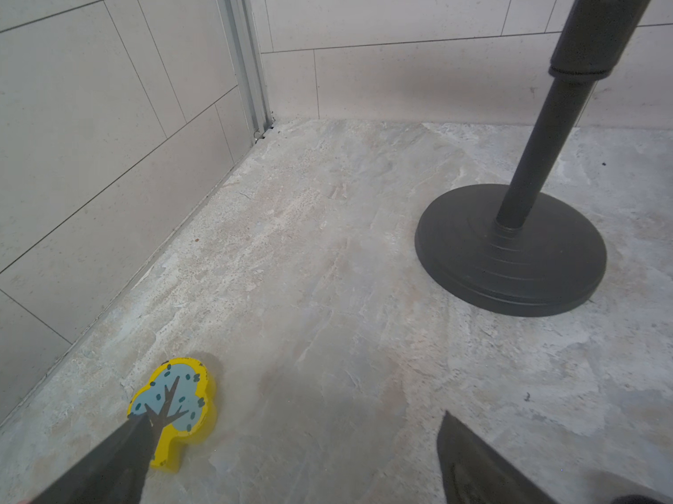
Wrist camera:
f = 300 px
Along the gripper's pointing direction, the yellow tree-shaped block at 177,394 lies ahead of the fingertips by 58 mm.
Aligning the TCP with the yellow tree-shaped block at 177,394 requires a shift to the left.
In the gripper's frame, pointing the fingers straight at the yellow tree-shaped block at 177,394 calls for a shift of 68 mm to the left and 58 mm down.
